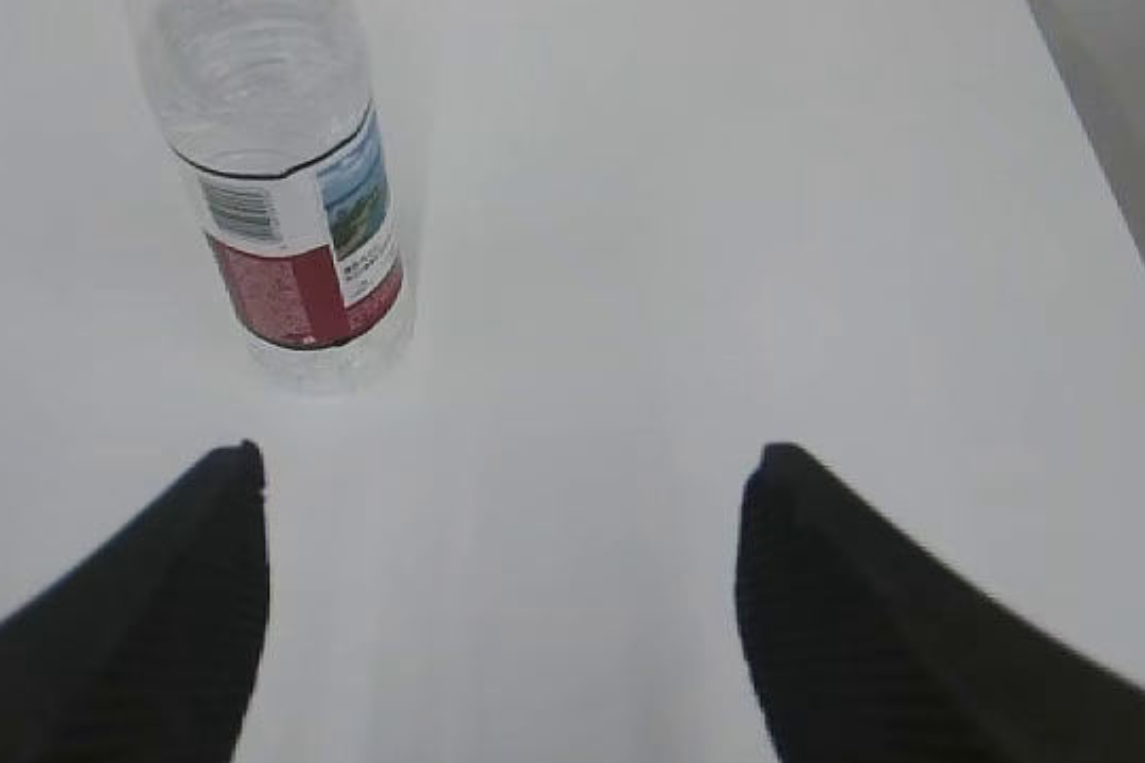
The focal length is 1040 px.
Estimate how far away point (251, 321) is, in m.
0.349
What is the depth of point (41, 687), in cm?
7.3
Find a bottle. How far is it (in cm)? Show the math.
Pixel: (249, 41)
Opposite edges: (153, 110), (366, 57)
Apparent span = √((366 − 153)² + (110 − 57)²) = 219 px
Actual span ≈ 5.9 cm
Distance from the camera = focal length × actual span ÷ apparent span = 1040 × 5.9 ÷ 219 = 28.0 cm
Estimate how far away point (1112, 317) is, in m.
0.400
